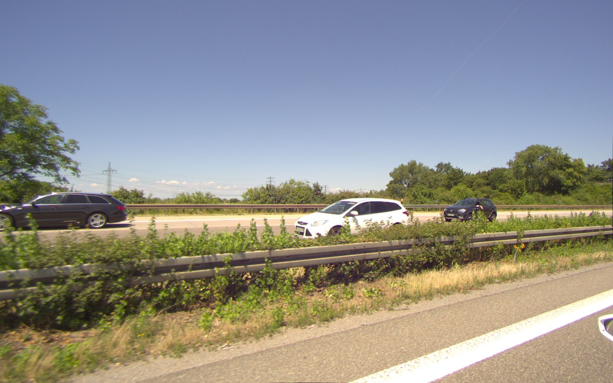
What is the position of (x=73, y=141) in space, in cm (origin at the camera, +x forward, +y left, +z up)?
(2174, 1624, 347)

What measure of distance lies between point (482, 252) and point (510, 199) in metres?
45.6

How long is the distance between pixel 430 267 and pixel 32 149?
24633 mm

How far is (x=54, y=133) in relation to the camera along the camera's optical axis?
2073 centimetres

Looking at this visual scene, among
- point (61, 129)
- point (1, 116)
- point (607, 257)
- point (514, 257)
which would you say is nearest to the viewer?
point (514, 257)

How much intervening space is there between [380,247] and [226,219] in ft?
41.5

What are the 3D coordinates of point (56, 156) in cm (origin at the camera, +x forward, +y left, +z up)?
(2238, 1800, 253)

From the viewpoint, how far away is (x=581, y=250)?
846 centimetres

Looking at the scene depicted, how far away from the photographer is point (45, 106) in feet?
67.5

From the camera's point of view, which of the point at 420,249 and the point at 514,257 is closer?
the point at 420,249

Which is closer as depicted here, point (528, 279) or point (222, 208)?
point (528, 279)

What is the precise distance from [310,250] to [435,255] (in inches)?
134

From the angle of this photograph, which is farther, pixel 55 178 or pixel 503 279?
pixel 55 178

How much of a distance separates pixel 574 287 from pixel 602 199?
260ft

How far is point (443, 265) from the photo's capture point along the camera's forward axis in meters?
6.72

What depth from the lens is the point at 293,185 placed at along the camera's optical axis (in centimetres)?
3012

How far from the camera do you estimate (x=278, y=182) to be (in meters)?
29.1

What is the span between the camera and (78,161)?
900 inches

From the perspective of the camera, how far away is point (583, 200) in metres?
57.5

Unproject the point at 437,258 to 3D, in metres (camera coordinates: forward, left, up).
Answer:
(7.19, -2.95, -1.41)

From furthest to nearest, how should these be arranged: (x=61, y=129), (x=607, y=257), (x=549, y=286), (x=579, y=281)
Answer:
(x=61, y=129) > (x=607, y=257) > (x=579, y=281) > (x=549, y=286)

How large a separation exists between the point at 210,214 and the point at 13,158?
12054 millimetres

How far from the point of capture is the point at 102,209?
42.8 feet
